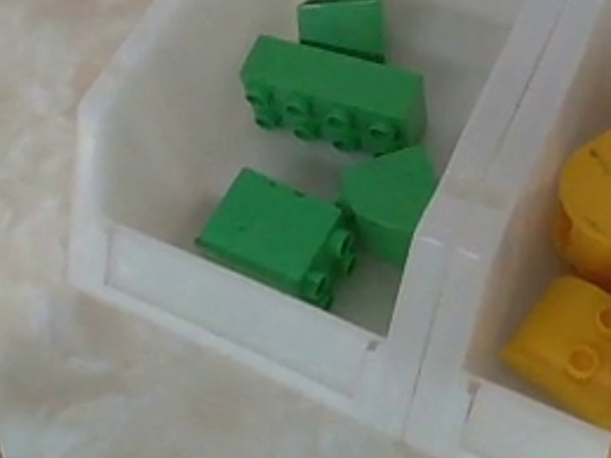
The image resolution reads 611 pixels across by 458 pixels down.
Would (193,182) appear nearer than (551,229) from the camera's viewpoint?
No

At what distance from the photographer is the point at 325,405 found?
10.90 inches

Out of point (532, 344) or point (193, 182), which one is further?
point (193, 182)

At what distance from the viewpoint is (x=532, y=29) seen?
10.36 inches

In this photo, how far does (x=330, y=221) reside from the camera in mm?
296

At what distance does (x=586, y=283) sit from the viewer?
297 mm

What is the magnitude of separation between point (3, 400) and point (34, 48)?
0.15 metres

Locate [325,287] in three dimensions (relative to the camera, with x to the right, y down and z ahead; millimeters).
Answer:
(6, 18, 301)

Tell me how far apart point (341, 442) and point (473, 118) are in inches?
4.47

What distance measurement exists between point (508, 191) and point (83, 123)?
0.421 ft

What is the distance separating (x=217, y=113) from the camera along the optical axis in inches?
13.21

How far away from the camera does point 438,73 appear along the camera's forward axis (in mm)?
354

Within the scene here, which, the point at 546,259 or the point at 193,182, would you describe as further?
the point at 193,182

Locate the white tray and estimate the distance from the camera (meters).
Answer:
[254, 325], 0.279 meters

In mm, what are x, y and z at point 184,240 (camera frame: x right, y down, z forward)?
(-44, 4, 337)

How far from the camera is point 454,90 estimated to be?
1.146 ft

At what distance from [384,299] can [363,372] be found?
5.2 centimetres

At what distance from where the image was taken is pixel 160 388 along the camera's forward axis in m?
0.32
